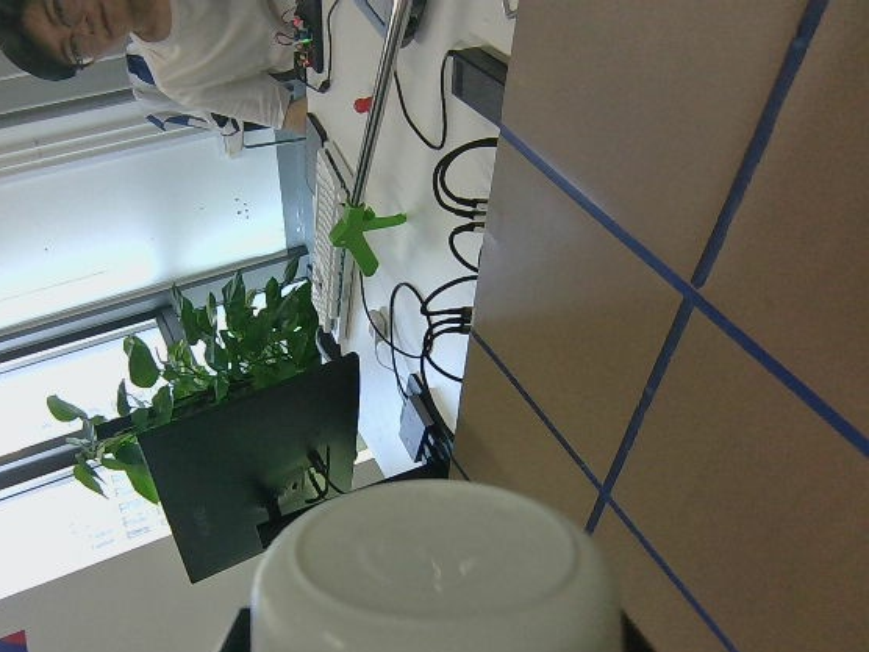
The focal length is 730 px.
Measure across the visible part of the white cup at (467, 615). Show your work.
Actual size ≈ 5.5 cm
Endpoints: (252, 615), (619, 615)
Size in pixels = 619 - 252 = 367 px
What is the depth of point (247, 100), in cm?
153.2
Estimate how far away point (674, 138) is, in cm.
45.6
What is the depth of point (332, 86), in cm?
114.4
